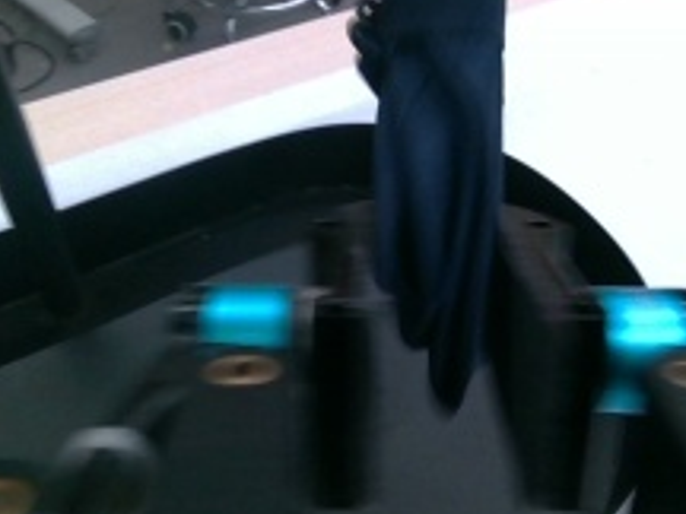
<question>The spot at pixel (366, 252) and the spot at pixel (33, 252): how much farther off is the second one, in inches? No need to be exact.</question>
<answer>4 inches</answer>
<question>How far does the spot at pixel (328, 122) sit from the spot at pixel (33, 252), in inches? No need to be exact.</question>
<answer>5 inches</answer>
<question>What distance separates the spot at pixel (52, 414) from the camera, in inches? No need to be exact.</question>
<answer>8 inches</answer>
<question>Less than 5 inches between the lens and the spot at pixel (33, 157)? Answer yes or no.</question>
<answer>no</answer>
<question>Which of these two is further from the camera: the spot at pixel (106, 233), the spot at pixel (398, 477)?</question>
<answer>the spot at pixel (106, 233)</answer>
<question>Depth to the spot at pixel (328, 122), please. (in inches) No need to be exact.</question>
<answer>11 inches</answer>
